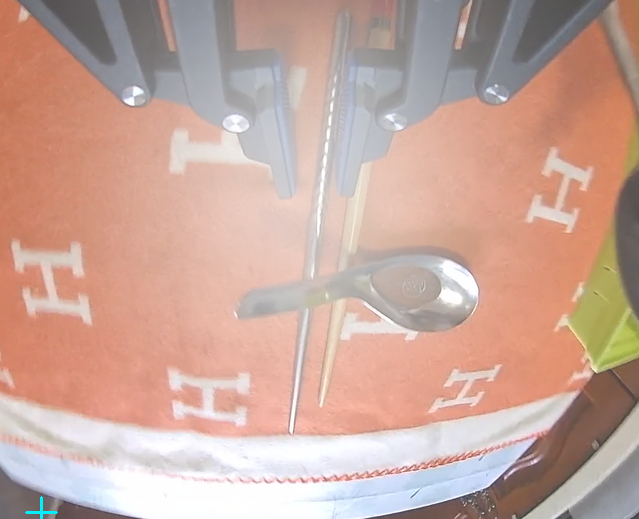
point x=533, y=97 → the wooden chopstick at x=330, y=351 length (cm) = 16.9
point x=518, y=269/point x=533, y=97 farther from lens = point x=518, y=269
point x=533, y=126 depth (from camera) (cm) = 13.3
